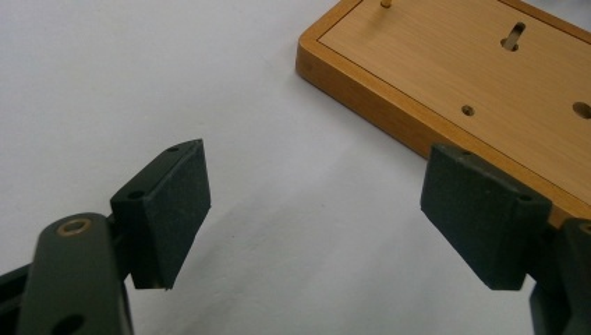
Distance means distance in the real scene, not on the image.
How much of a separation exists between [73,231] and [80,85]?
0.12 meters

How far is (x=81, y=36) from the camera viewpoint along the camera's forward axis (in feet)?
0.54

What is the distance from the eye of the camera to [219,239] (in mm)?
122

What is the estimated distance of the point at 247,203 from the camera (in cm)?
13.0

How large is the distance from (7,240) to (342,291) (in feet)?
0.42

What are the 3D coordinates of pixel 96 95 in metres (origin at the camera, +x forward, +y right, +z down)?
(0.148, -0.098, -0.036)

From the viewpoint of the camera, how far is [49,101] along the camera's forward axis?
0.473ft

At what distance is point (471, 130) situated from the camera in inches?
5.15

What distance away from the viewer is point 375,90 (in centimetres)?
13.8

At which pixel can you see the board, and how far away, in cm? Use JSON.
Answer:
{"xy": [481, 77], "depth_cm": 14.6}

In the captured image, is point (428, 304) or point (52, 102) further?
point (52, 102)

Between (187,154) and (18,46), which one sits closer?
(187,154)

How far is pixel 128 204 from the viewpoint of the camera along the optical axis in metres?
0.07

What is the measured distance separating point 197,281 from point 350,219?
0.07 metres

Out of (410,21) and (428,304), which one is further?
(410,21)

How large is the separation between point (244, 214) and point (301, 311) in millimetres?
44

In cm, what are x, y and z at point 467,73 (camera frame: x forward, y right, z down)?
(14.6, 8.4, -4.6)

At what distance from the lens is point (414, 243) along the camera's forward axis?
128 mm
